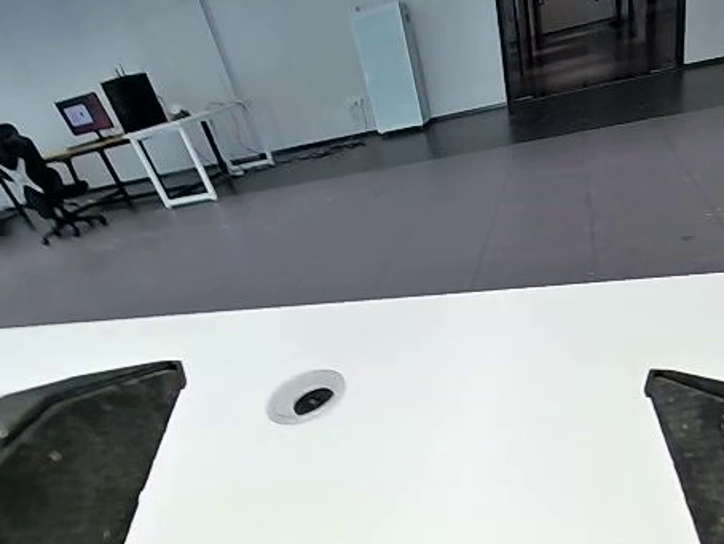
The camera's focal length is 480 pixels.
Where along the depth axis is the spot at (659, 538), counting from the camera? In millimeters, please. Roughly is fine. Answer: 176 millimetres.
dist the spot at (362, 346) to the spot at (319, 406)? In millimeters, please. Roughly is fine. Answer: 70 millimetres.
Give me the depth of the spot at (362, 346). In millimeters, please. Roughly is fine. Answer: 383 millimetres.
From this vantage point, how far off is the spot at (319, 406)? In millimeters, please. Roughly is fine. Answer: 330 millimetres.
